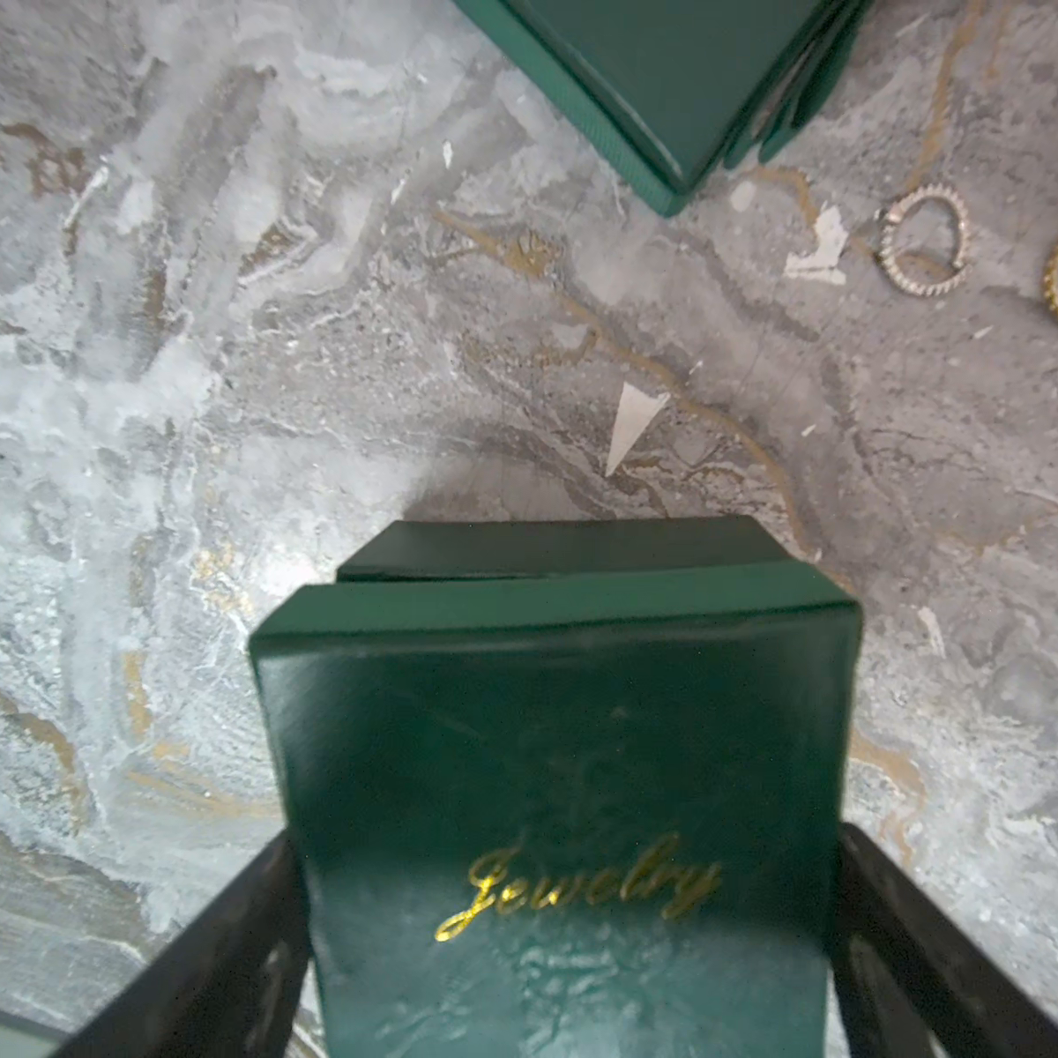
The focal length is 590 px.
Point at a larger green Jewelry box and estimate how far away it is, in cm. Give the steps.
Location: (559, 751)
Endpoints: (280, 788), (841, 788)
Size in pixels = 841 - 280 = 561 px
Physical size ~ 7.9 cm
Depth = focal length * physical size / size in pixels = 590 * 7.9 / 561 = 8.3 cm
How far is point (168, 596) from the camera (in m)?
0.14
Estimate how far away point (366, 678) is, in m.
0.08
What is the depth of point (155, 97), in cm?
11.7
